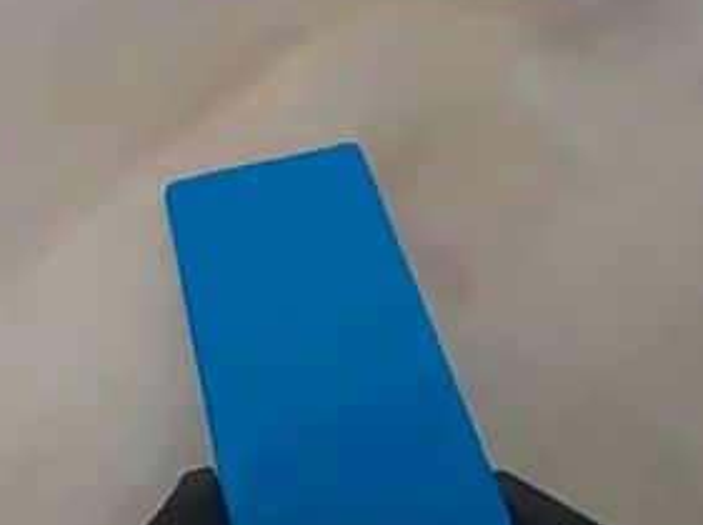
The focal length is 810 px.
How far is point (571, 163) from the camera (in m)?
0.122
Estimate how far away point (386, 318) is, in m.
0.100
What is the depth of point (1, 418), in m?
0.114
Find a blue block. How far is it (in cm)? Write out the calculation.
Position in the image: (348, 458)
Edges: (203, 397), (436, 339)
Span in the image = sqrt((436 - 203)**2 + (397 - 339)**2) = 240 px
Real span ~ 2.9 cm
Distance = focal length * real span / span in the image = 810 * 2.9 / 240 = 9.8 cm
